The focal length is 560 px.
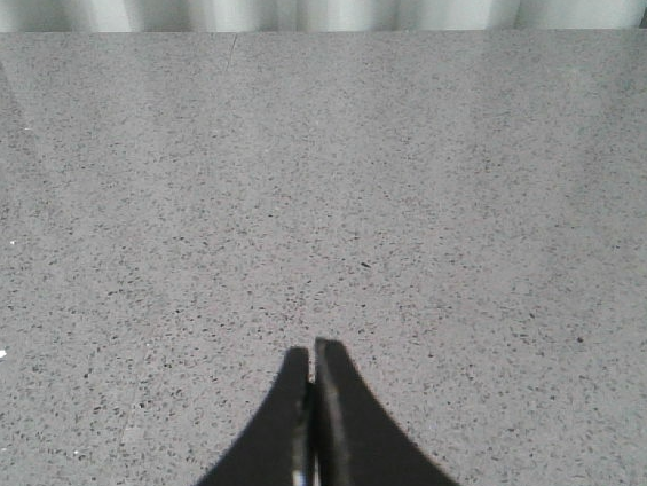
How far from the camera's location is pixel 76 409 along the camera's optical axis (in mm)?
281

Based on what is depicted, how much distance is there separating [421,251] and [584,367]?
0.372ft

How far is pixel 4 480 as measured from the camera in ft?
0.84

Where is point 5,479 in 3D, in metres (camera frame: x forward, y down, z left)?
(0.256, 0.107, 0.144)

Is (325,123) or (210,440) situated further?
(325,123)

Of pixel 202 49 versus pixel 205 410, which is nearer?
pixel 205 410

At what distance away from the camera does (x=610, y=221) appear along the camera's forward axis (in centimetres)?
39.1

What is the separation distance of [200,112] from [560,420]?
1.197 feet

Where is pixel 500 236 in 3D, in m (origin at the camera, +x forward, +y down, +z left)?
(0.379, -0.004, -0.117)

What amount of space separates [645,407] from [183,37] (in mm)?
538

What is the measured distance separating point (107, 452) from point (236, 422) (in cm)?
6.1

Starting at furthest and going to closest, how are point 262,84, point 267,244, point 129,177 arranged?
point 262,84, point 129,177, point 267,244

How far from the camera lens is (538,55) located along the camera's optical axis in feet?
1.89

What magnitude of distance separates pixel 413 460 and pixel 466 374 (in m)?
0.24

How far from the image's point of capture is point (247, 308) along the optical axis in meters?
0.33

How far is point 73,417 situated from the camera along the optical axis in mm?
278

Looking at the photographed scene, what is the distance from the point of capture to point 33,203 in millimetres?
398

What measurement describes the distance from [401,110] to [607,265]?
21.8 cm

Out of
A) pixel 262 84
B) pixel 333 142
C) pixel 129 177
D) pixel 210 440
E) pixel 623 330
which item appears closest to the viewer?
pixel 210 440

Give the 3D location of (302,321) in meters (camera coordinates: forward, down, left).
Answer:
(0.323, 0.045, 0.012)

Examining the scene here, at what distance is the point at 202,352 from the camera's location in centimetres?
30.7

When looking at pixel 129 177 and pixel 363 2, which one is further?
pixel 363 2

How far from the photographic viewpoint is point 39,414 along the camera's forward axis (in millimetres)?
279
